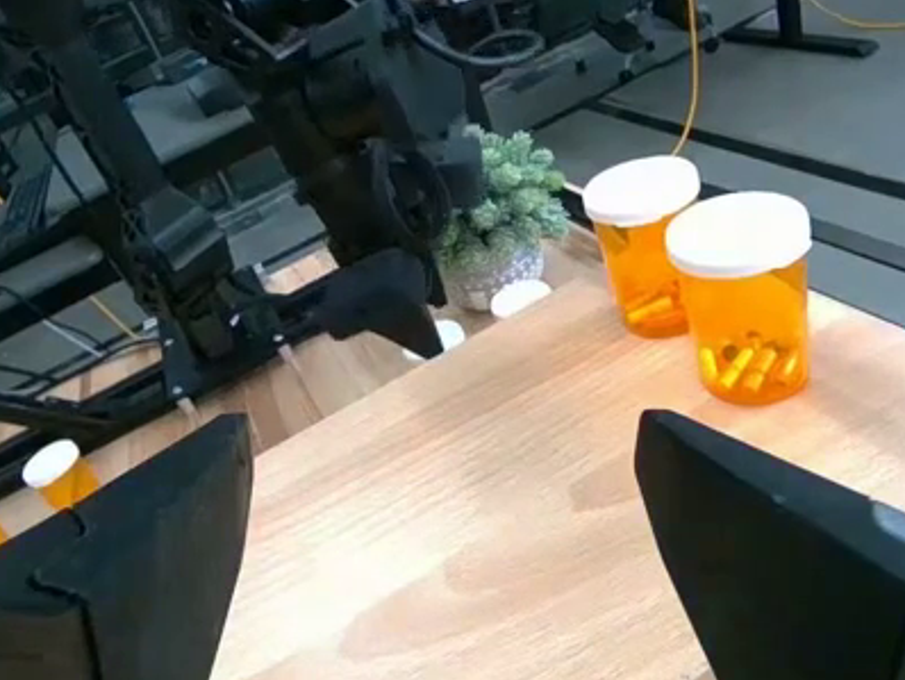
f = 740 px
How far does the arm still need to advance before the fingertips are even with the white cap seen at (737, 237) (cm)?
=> 14.4 cm.
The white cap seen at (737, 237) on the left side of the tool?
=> Nope.
